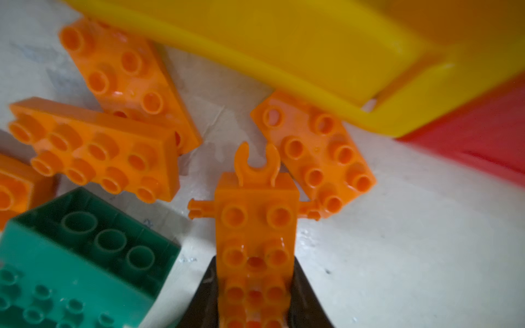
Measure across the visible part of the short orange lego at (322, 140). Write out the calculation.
Physical size ≈ 3.2 cm
Opposite edges: (286, 166), (343, 126)
Apparent size = sqrt((343 - 286)^2 + (166 - 126)^2) = 70 px
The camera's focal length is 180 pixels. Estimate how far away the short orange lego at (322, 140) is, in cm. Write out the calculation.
Distance = focal length * physical size / apparent size = 180 * 3.2 / 70 = 8.2 cm
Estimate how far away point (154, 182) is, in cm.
7.8
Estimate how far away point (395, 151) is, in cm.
9.8
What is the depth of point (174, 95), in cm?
8.2
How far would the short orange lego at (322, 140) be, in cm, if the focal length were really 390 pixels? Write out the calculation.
Distance = focal length * physical size / apparent size = 390 * 3.2 / 70 = 17.8 cm
